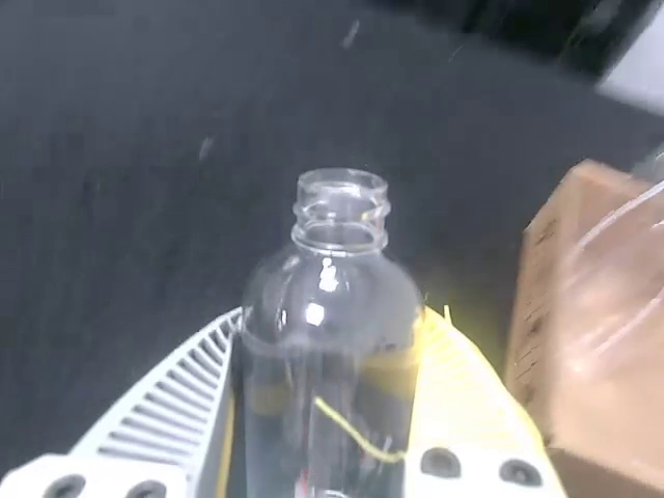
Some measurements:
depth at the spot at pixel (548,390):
18.5 cm
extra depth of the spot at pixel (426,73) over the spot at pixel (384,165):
6.5 cm
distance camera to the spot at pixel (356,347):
9.7 cm
